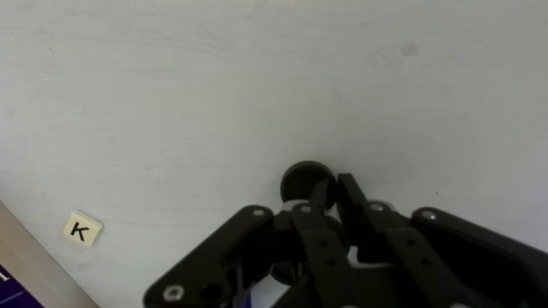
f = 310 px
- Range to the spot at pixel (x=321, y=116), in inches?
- 6.4 inches.
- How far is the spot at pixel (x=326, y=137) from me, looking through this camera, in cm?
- 16.5 centimeters.
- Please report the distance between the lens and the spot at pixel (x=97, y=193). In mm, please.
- 187 millimeters.
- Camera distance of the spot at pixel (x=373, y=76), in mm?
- 153 millimeters.
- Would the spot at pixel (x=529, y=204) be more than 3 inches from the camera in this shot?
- Yes.
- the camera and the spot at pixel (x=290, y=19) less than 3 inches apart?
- No.
